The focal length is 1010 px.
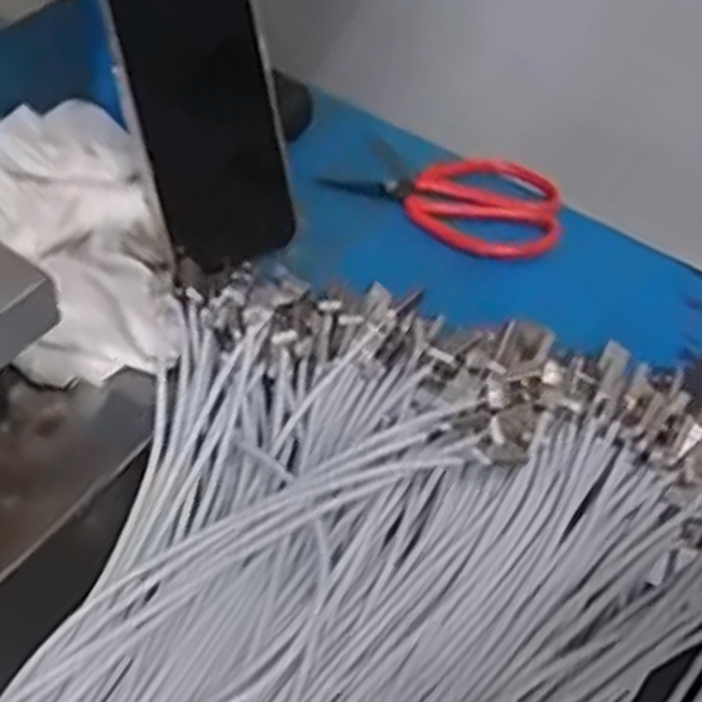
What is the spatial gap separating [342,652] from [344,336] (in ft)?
0.49

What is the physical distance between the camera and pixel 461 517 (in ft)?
1.30

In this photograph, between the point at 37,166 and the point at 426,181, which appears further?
the point at 426,181

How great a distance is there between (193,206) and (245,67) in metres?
0.10

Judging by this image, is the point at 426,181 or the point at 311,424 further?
the point at 426,181

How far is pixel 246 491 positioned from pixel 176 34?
0.23m

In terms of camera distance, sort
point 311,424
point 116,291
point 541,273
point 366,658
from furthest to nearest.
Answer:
point 541,273 → point 116,291 → point 311,424 → point 366,658

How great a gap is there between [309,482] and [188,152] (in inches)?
9.23

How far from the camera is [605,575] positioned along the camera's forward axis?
0.38 meters

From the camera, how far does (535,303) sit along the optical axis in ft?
1.70

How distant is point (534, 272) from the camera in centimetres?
52.7

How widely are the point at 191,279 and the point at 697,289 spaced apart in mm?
258

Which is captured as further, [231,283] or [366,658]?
[231,283]

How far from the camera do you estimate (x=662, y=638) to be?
15.31 inches

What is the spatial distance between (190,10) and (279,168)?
8.6 cm

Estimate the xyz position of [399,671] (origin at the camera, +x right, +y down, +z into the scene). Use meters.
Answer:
(0.017, 0.112, 0.350)

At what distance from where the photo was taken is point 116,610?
36.6 centimetres

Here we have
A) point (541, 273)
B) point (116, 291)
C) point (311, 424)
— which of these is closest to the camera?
point (311, 424)

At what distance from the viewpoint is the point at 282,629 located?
0.36 meters

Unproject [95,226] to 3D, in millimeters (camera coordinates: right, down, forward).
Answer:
(-123, -60, 480)

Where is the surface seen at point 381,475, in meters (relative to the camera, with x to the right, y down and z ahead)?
(0.011, 0.047, 0.380)

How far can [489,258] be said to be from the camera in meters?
0.53

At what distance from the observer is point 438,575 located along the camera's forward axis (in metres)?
0.38
